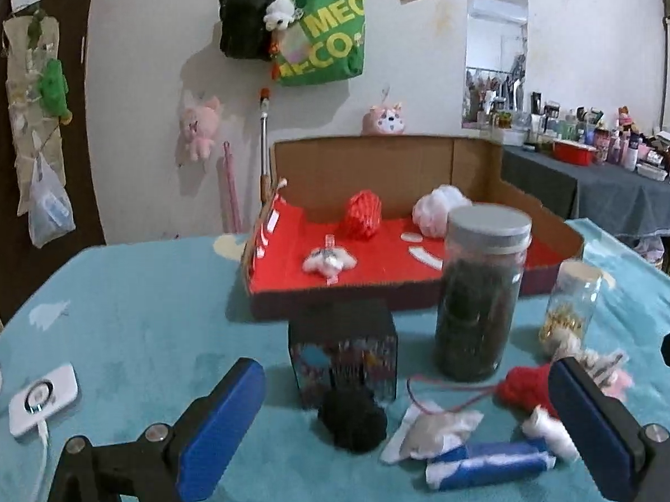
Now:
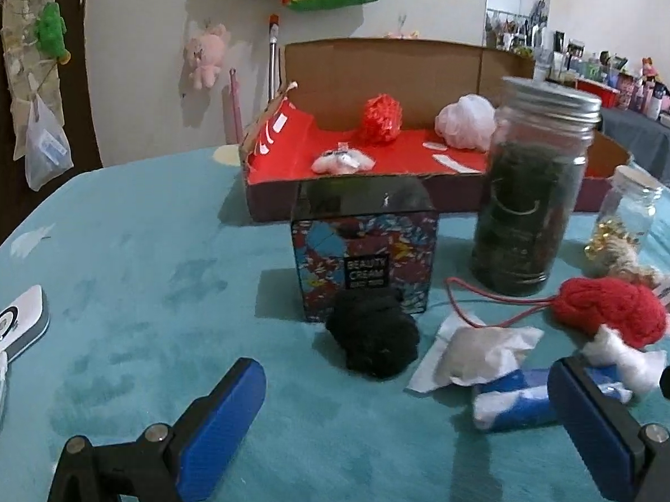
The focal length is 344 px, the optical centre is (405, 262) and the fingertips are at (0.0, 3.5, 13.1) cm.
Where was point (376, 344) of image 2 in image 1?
[354, 429]
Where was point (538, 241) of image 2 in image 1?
[483, 343]
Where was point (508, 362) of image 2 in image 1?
[450, 442]
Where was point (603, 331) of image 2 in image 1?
[535, 412]
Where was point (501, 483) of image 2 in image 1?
out of view
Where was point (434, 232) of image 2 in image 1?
[396, 345]
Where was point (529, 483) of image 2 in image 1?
out of view
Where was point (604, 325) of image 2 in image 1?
[538, 406]
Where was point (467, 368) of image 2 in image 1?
[421, 447]
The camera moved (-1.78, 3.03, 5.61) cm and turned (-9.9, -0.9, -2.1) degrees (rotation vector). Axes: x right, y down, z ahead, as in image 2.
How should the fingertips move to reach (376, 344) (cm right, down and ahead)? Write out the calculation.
In image 1: (354, 429)
Lens distortion: too large to triangulate
Depth ≈ 14.9 cm
Right of the camera = (x - centre x) × depth / focal length = (376 - 405) × 14.9 / 344 = -1.3 cm
Down from the camera = (y - centre y) × depth / focal length = (344 - 262) × 14.9 / 344 = 3.6 cm
Offset = (right, down, depth) - fingertips = (-1.3, 3.6, 14.9) - (0.0, 3.5, 13.1) = (-1.3, 0.1, 1.8) cm
If I closed now, would that point be between the fingertips? no
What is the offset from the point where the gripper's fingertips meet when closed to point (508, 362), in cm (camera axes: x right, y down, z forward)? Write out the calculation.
In image 1: (450, 442)
Lens distortion: noticeable, but triangulation still works here
With the camera's turn undone = (450, 442) rotated by (9.9, 0.9, 2.1) degrees = (447, 374)
Shift in x = 447 - 508 = -61 px
Pixels from centre = 447 - 405 = 42 px
Depth = (focal length × move right - pixels from centre × move ahead) / shift = (344 × (-1.78) - 42 × 5.61) / (-61) = (-612.32 - 235.62) / (-61) = -847.94 / (-61) = 13.9 cm
Right of the camera ≈ 4.4 cm
Down from the camera ≈ 4.3 cm
Offset = (right, down, depth) - fingertips = (4.4, 4.3, 13.9) - (0.0, 3.5, 13.1) = (4.4, 0.8, 0.8) cm
If I closed now, would that point be between the fingertips? maybe
